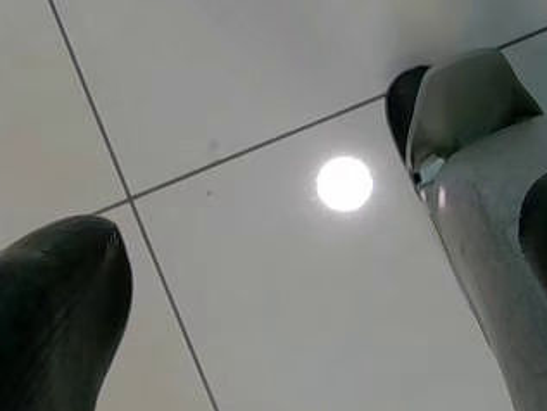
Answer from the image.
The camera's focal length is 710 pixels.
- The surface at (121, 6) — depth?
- 59.6 cm
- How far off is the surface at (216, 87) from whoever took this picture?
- 60.6 cm
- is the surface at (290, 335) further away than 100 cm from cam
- No
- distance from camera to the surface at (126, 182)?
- 63.2 cm
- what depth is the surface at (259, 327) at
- 64.5 cm
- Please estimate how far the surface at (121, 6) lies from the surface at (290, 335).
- 32.7 cm
